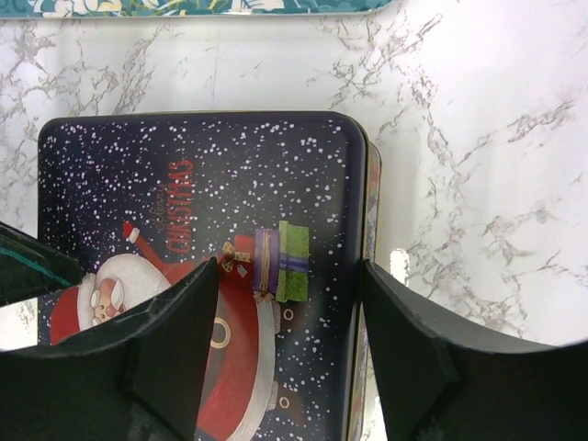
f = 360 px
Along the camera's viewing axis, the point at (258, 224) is 144 millimeters out.
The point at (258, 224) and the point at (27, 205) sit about 221 millimeters from each other.
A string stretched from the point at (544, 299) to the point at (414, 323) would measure 174 millimeters.
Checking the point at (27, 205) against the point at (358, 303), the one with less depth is the point at (358, 303).
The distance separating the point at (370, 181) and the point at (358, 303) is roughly 50 millimeters.
